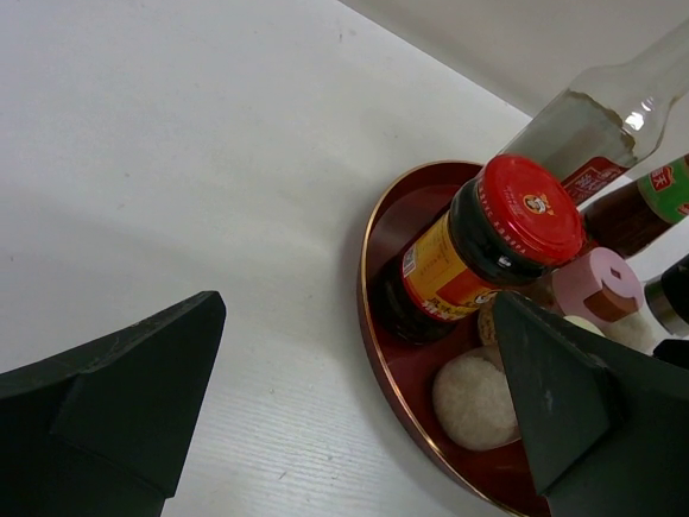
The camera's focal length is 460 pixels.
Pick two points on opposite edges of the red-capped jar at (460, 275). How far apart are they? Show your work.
Physical size ≈ 14.1 cm
Edge pixels: (397, 336), (558, 183)
Size in pixels = √((558 - 397)² + (336 - 183)²) = 222 px
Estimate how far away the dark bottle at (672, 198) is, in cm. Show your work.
Physical size ≈ 3.8 cm
Edge pixels: (655, 170), (684, 217)
Size in pixels = √((684 - 655)² + (217 - 170)²) = 55 px
Depth = focal length · physical size / size in pixels = 460 · 3.8 / 55 = 31.8 cm
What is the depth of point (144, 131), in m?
0.314
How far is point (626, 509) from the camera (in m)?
0.076
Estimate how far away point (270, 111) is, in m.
0.381
